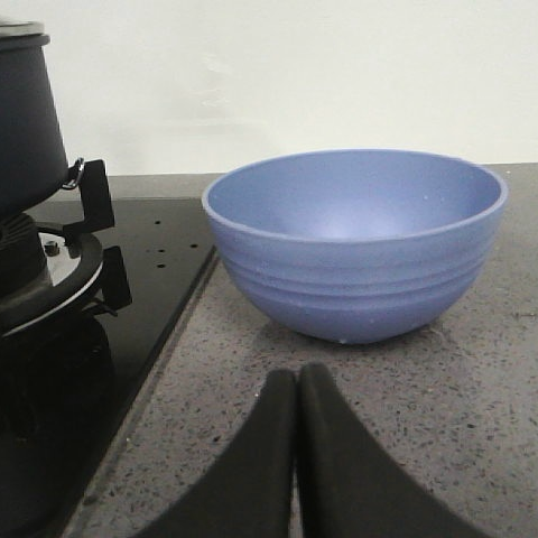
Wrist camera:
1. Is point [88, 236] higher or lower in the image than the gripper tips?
higher
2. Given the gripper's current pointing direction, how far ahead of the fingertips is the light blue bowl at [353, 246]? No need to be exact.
100 millimetres
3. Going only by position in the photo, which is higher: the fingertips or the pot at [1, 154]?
the pot at [1, 154]
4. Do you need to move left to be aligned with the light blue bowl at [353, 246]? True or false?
false
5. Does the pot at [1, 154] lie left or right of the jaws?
left
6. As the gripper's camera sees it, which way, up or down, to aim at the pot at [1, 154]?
up
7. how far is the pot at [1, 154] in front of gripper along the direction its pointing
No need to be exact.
178 millimetres
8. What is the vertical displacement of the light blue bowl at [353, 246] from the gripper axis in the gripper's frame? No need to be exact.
up: 1 millimetre
